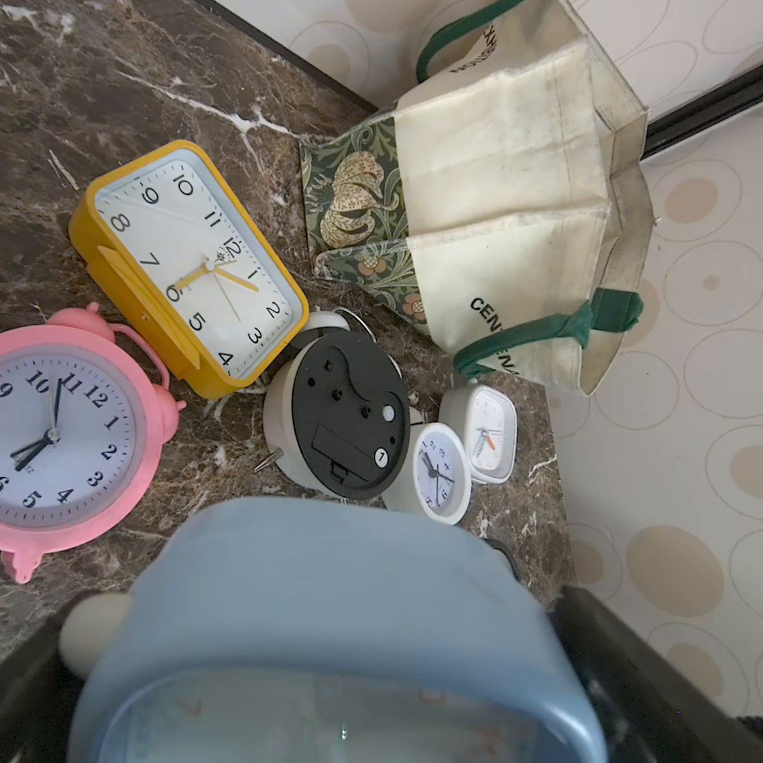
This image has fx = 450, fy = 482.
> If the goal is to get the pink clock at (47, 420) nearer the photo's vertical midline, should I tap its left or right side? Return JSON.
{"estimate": "left"}
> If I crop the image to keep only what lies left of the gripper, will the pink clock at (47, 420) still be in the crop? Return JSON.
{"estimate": "yes"}
